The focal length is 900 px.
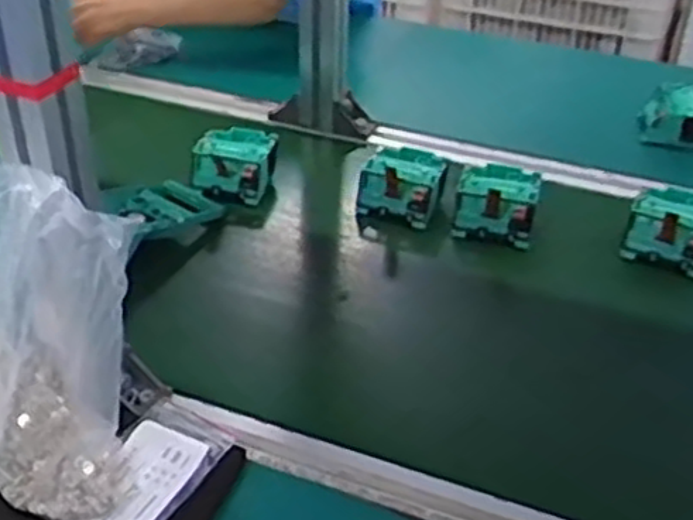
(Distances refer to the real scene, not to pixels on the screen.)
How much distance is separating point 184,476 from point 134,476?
36 mm

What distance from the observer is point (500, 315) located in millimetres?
770

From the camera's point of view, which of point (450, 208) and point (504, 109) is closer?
point (450, 208)

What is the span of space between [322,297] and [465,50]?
1.671 ft

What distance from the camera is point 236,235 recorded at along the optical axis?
2.686 ft

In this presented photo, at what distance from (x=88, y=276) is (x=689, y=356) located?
492 mm

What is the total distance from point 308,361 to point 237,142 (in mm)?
236

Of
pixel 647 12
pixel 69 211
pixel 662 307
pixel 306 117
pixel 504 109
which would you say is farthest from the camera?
pixel 647 12

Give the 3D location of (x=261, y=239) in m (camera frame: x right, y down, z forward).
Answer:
(-0.077, -0.019, 0.814)

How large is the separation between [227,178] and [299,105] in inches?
6.21

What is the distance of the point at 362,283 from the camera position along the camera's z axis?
2.614 ft

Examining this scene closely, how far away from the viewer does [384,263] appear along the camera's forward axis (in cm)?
80.8

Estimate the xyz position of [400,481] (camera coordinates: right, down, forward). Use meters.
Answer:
(0.036, 0.148, 0.606)

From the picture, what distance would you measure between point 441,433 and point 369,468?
0.190m

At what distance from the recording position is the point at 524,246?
2.668ft

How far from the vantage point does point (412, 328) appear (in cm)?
77.7

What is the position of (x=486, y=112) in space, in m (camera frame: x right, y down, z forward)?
(0.171, -0.181, 1.112)

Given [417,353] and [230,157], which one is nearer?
[417,353]

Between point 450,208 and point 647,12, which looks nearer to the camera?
point 450,208

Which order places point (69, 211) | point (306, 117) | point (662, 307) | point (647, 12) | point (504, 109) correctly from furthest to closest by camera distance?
point (647, 12), point (504, 109), point (306, 117), point (662, 307), point (69, 211)

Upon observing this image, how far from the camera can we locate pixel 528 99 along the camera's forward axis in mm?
1072

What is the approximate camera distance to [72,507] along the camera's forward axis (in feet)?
1.833

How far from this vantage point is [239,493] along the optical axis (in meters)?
0.576
